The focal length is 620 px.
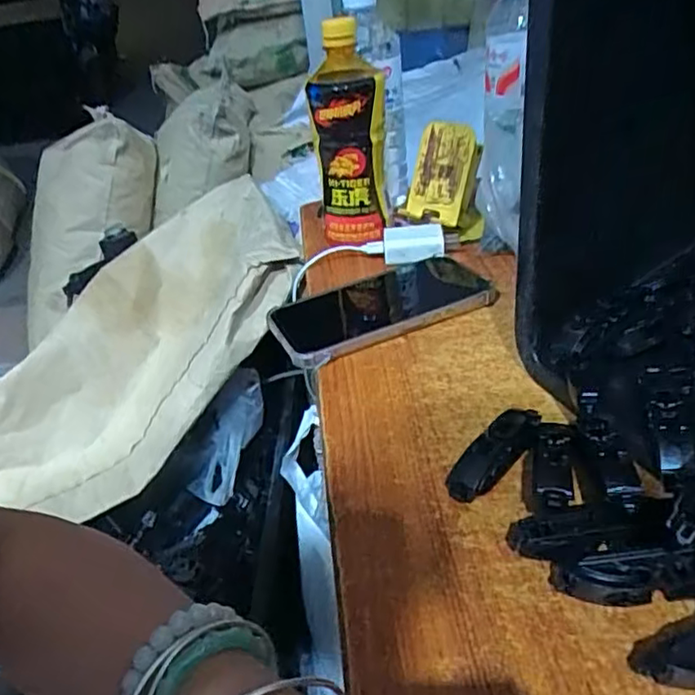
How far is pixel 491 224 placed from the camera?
530 mm

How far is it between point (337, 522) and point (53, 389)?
1.896ft

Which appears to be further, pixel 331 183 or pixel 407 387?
pixel 331 183

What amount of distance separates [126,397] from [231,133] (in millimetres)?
726

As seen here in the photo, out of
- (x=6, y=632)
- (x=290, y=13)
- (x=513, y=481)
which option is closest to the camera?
(x=6, y=632)

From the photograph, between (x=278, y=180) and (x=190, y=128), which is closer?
(x=278, y=180)

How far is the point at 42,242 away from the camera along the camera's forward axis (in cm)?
138.4

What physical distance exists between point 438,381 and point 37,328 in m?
1.187

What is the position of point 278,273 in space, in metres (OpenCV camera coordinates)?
(-0.083, -0.088, 0.743)

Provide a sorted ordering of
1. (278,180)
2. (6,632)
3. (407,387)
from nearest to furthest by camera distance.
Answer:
1. (6,632)
2. (407,387)
3. (278,180)

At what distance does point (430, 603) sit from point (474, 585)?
23mm

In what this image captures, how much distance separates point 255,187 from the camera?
2.753 ft

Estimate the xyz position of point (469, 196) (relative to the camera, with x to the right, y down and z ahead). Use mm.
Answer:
(118, -146, 602)

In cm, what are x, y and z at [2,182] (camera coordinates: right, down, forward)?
(-141.5, -67.6, 252.1)

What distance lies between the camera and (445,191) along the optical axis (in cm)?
57.1

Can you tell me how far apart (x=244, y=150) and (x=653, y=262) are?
1.176m

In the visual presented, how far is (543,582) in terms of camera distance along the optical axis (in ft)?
0.920

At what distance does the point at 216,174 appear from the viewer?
1386 mm

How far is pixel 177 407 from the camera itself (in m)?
0.745

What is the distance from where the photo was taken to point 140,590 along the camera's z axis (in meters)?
0.253

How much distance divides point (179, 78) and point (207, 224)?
1500 mm

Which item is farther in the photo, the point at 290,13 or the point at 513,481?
the point at 290,13

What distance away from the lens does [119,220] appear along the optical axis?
1420 millimetres
